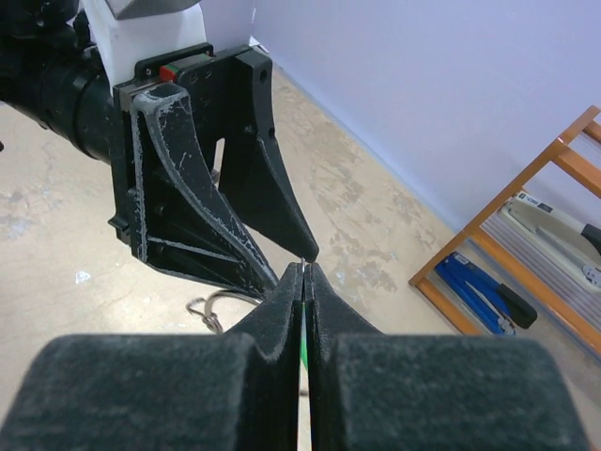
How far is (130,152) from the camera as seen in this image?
166 mm

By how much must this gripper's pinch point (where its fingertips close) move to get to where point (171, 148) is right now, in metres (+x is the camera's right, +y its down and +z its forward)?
(-0.054, -0.049, 0.001)

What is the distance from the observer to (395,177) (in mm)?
702

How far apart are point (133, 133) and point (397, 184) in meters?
0.595

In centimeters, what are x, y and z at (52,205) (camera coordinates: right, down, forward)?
(-34.6, -3.4, 49.6)

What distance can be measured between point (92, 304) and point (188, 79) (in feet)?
1.238

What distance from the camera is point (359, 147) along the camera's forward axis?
0.725 metres

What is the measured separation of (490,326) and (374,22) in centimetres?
53.4

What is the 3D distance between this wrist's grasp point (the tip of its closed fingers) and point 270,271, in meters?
0.049

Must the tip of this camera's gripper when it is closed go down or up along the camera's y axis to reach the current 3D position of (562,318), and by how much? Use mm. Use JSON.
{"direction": "down", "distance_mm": 82}

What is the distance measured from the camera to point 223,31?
2.635ft

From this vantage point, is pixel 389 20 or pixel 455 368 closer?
pixel 455 368

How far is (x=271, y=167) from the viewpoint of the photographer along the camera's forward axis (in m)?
0.211

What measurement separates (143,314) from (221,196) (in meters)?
0.334

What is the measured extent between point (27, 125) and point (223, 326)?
0.438 metres

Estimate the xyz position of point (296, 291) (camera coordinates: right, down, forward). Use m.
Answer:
(-0.003, 0.018, 0.108)

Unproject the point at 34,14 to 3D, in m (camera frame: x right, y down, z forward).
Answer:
(-0.120, -0.095, 0.161)

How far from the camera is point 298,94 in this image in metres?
0.772

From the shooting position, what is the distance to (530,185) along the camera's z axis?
56.2 cm

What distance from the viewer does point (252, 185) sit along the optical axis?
22.2cm

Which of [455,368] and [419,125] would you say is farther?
[419,125]

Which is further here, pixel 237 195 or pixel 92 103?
pixel 237 195

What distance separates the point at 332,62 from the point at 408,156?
9.57 inches

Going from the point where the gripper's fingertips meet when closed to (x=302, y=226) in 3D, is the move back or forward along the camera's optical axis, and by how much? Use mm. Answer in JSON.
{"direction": "forward", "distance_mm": 74}

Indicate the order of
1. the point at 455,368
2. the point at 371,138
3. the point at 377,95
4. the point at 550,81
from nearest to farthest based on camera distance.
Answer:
the point at 455,368
the point at 550,81
the point at 377,95
the point at 371,138

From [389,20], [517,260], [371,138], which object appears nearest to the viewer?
[517,260]

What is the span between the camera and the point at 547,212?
44.2 cm
